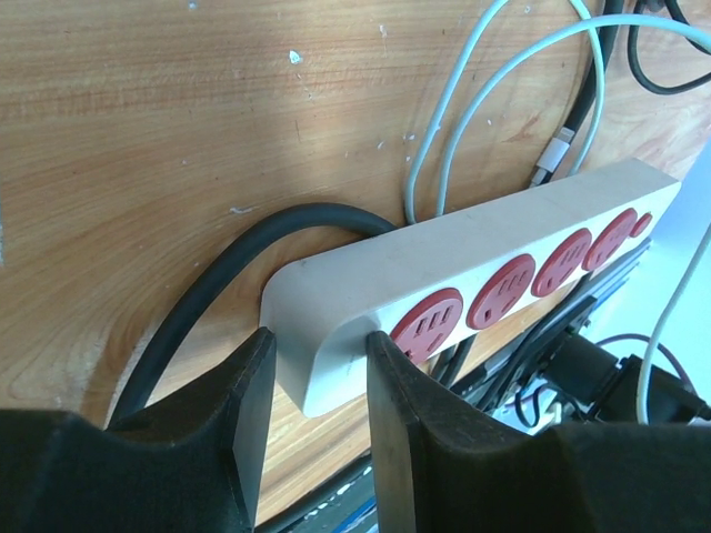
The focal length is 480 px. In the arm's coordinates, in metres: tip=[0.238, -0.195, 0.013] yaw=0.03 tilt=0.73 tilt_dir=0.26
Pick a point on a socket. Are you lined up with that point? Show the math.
Socket: at (366, 288)
Where the gripper would land if it went straight down: (318, 330)
Gap right in the image ≈ 0.013 m
Gap up in the image ≈ 0.015 m
Image right, in the arm's axes = (cos(yaw), sin(yaw)) = (cos(0.03), sin(0.03)) = (1.000, 0.030)
Image up, in the arm's axes = (-sin(yaw), cos(yaw)) = (-0.030, 1.000)
Move = gap right × image right + gap up × image up = 0.013 × (1.000, 0.030) + 0.015 × (-0.030, 1.000) = (0.013, 0.015) m
New position = tip + move = (0.238, -0.195) + (0.013, 0.015) = (0.251, -0.180) m
Distance to move = √(0.013² + 0.015²) = 0.01985 m
Lined up (within 0.02 m)? 0.01985 < 0.02, so yes
